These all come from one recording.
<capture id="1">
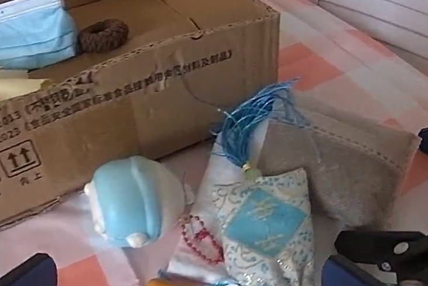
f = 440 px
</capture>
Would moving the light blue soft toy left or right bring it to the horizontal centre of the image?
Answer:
right
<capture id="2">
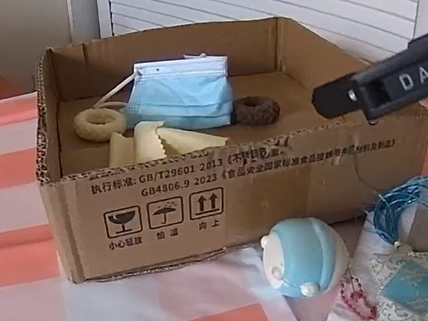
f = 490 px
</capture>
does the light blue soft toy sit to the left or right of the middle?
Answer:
right
